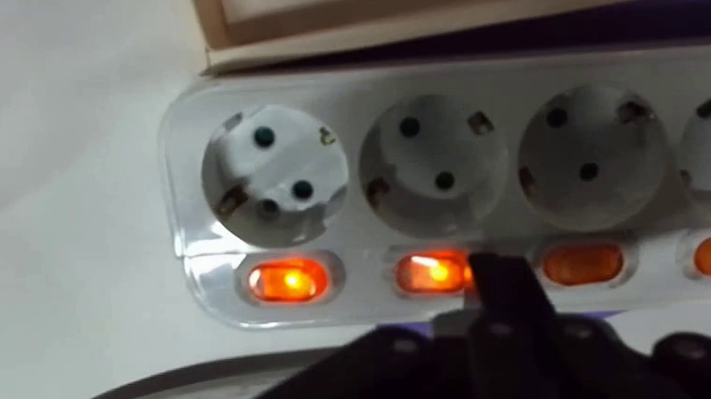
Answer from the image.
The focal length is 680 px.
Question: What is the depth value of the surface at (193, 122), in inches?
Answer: 7.1

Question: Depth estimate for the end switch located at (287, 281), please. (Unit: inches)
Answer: 7.6

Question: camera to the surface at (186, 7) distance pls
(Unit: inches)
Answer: 7.3

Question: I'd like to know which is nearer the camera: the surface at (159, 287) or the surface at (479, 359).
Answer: surface at (479, 359)

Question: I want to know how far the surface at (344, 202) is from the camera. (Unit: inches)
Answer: 7.4

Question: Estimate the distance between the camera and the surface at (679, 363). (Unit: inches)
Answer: 4.5

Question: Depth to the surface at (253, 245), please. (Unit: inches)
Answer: 7.5

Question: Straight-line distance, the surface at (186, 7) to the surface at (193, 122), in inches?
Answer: 1.2

